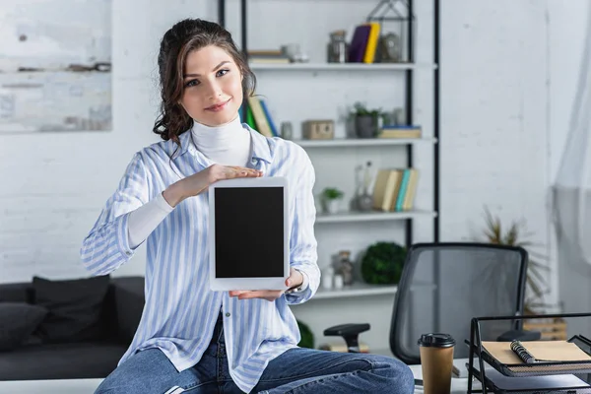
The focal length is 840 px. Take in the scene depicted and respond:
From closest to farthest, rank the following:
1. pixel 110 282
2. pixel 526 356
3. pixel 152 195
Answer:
pixel 526 356, pixel 152 195, pixel 110 282

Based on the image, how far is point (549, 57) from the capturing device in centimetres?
479

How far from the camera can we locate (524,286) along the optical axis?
282cm

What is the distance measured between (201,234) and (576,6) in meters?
3.49

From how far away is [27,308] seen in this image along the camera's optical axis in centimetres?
369

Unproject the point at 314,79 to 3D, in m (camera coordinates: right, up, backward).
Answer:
(0.10, 0.62, -4.45)

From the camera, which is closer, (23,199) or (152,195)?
(152,195)

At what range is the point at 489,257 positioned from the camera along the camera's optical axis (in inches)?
115

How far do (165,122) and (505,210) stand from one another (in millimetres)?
3196

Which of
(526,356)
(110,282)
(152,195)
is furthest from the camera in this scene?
(110,282)

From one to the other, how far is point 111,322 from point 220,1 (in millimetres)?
1645

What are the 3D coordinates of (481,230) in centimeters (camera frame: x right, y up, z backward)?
(105, -19, -475)

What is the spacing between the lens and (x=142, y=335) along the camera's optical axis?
1.89 m

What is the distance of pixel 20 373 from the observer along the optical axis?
11.3ft

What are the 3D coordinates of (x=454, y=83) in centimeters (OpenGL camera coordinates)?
(88, 63, -467)

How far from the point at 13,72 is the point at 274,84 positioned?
130cm

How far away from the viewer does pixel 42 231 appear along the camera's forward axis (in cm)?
418

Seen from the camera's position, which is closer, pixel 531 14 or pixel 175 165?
pixel 175 165

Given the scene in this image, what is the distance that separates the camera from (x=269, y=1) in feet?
14.3

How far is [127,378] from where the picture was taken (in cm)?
167

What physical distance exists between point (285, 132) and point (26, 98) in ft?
4.22

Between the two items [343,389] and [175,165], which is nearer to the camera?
[343,389]

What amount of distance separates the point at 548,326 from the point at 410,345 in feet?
5.81
